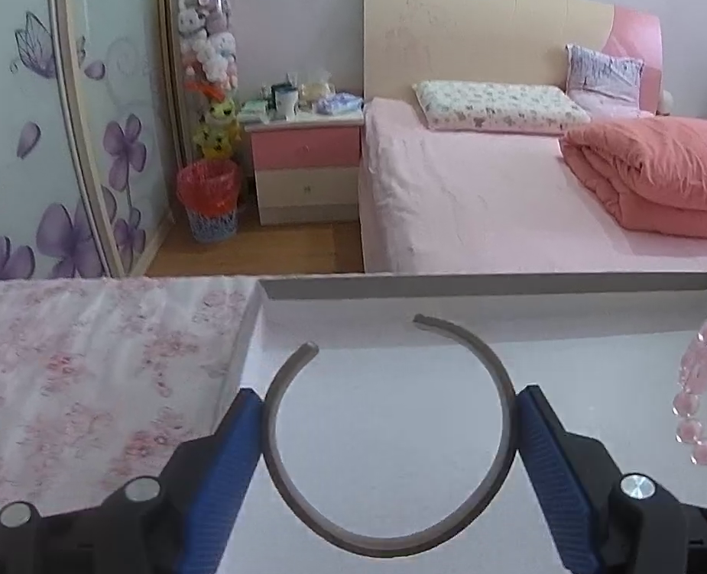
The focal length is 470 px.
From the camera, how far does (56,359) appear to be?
266 mm

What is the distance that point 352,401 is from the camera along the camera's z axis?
0.236 meters

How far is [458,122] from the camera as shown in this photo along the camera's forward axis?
62.43 inches

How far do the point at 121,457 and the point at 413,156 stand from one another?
132.1 centimetres

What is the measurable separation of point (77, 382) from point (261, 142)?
5.433 feet

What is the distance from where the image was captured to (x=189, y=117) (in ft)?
6.069

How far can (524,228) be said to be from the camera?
1.028 m

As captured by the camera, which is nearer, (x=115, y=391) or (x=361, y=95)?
(x=115, y=391)

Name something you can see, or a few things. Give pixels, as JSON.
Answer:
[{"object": "open bangle", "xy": [386, 440]}]

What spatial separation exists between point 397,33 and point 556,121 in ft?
2.543

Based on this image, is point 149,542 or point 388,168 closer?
point 149,542

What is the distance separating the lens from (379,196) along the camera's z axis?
1.266 m

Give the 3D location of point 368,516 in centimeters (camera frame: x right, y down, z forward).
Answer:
(0.5, 9.7, 18.2)

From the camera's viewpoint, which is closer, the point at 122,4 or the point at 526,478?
the point at 526,478

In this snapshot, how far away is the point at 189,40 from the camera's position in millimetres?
1649

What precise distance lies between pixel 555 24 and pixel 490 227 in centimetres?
139.7

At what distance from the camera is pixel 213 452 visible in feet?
0.286

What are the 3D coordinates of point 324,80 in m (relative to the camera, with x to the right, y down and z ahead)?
(-0.132, -0.860, 1.830)
